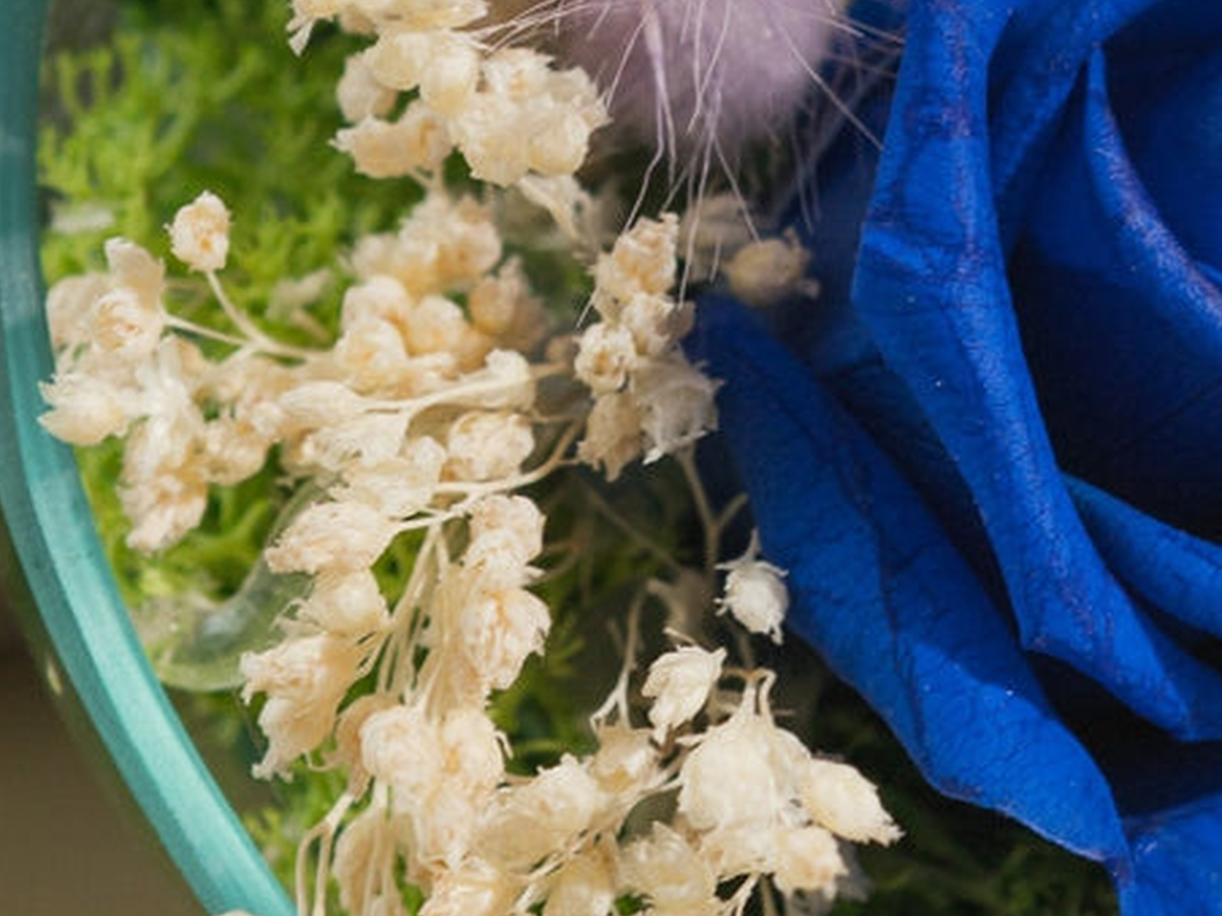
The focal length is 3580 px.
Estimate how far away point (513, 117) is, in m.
0.150
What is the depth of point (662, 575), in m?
0.164
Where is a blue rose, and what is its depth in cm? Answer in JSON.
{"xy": [1215, 353], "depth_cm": 14.8}
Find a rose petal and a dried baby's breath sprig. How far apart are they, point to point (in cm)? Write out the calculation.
Rose petal: at (984, 356), depth ~ 14.3 cm
Dried baby's breath sprig: at (461, 494), depth ~ 15.6 cm
Difference in the image plane ~ 2.4 cm
Depth difference = 15.6 - 14.3 = 1.3 cm
Total distance = sqrt(difference in the image plane**2 + depth difference**2) = sqrt(2.4**2 + 1.3**2) = 2.7 cm
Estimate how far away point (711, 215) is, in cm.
16.1
